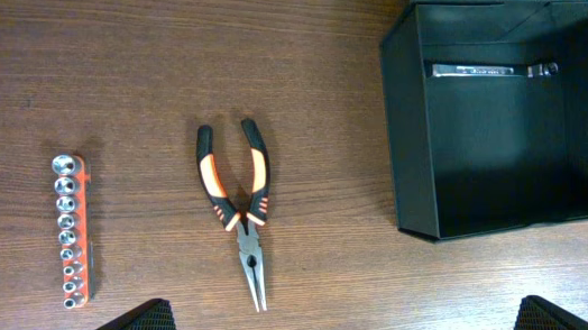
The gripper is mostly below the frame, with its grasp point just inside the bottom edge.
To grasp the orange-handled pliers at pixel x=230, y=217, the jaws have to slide left.
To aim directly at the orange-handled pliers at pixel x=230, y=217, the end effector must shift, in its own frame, down.
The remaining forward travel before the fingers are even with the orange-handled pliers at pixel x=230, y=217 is 19.0 cm.
